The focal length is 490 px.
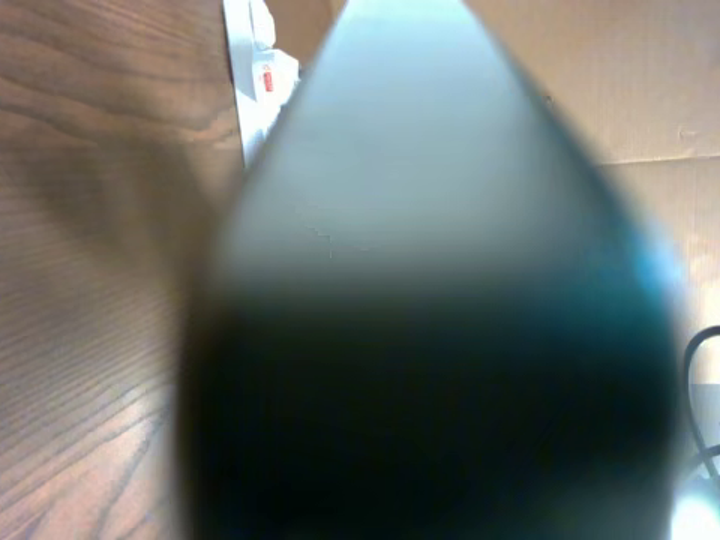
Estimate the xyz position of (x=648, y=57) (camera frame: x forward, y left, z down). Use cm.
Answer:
(78.4, -48.6, -35.7)

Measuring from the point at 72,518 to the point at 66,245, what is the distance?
0.488ft

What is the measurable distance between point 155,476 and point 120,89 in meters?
0.26

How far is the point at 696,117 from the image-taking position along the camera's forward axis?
781 mm

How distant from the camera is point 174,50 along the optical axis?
387 millimetres

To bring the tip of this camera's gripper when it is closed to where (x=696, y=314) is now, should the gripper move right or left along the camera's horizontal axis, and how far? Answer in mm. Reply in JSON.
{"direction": "right", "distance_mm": 601}

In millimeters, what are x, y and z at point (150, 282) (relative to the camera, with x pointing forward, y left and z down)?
(348, 145, 9)

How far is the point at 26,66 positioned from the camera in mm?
257

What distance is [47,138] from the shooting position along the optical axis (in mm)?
268

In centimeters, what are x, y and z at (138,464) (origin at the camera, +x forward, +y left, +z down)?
(32.6, 14.4, 12.7)

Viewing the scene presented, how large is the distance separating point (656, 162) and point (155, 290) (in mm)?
834

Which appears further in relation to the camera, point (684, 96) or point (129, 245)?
point (684, 96)

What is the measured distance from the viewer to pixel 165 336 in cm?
36.1

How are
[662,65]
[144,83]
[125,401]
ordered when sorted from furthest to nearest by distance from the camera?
[662,65], [144,83], [125,401]

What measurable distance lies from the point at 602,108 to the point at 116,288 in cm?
82.8

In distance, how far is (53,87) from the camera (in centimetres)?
27.3

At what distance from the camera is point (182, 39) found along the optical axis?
0.40 m

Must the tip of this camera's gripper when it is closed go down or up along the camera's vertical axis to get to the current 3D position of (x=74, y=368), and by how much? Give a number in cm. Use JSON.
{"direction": "down", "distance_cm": 2.1}

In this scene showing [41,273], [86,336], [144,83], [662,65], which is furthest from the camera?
[662,65]

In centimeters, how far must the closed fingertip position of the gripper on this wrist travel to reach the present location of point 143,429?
28.9

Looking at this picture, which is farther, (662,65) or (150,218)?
(662,65)

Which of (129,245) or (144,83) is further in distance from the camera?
(144,83)

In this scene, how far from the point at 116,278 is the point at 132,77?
138 mm

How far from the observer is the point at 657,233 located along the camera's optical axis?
2.768ft

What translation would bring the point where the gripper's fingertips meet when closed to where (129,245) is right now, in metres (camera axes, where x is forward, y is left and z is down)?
(0.232, 0.155, -0.050)

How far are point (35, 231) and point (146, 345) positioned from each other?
11.0cm

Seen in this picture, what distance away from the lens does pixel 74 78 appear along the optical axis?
0.29 meters
